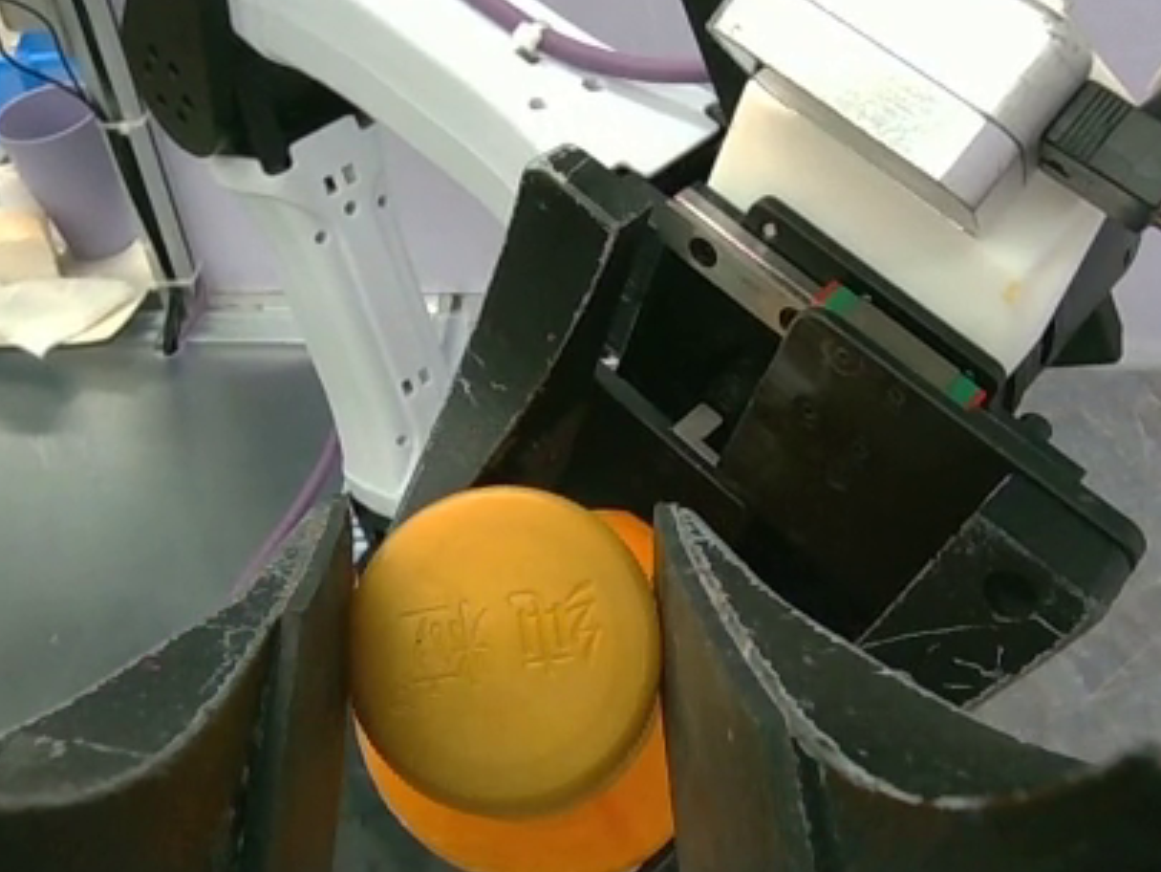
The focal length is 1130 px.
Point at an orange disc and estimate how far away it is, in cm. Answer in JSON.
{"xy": [505, 635], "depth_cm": 13.2}
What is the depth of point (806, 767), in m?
0.071
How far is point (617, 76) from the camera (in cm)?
33.5
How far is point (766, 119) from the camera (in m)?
0.183
